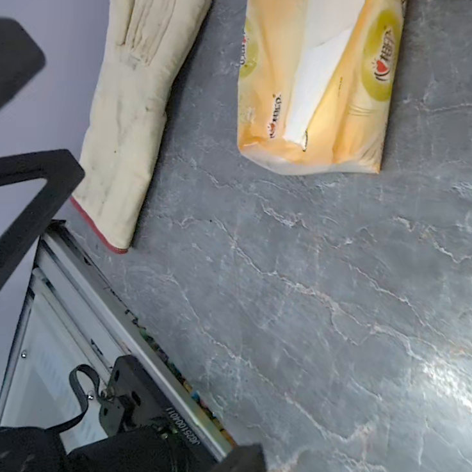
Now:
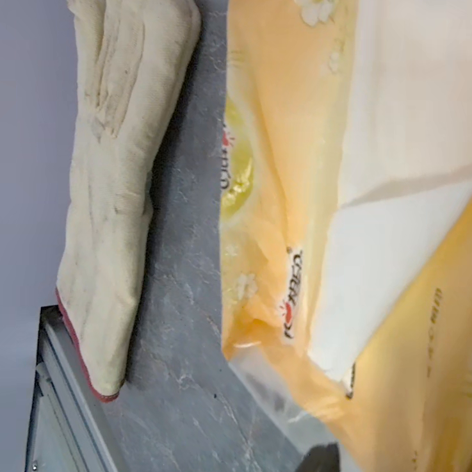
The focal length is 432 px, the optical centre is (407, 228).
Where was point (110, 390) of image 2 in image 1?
[123, 244]
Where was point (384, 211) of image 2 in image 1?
[318, 50]
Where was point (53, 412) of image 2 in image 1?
[47, 304]
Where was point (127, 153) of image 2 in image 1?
[159, 71]
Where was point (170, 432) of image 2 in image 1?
[172, 261]
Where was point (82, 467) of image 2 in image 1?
[80, 331]
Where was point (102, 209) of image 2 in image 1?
[131, 113]
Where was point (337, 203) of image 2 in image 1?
[299, 54]
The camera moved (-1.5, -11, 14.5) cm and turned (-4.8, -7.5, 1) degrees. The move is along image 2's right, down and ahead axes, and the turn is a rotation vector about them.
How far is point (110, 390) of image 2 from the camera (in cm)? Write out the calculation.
In image 1: (123, 244)
Lens distortion: small, but non-square pixels can throw off triangulation
Depth ≈ 26.9 cm
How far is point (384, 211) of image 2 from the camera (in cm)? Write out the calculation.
In image 1: (318, 50)
Lens distortion: small, but non-square pixels can throw off triangulation
Depth ≈ 9.5 cm
